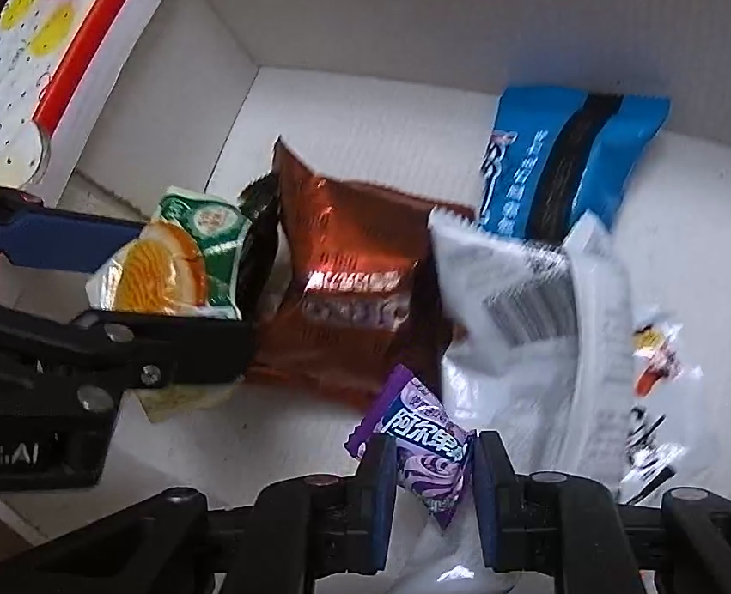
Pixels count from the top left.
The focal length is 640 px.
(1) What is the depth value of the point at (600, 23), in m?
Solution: 0.193 metres
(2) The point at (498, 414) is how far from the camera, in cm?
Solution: 17.9 centimetres
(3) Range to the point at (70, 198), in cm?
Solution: 23.0 centimetres
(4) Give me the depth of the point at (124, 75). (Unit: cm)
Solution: 23.4 centimetres
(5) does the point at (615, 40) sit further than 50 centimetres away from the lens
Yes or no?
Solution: No
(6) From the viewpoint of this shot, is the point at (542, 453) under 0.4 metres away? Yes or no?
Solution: Yes
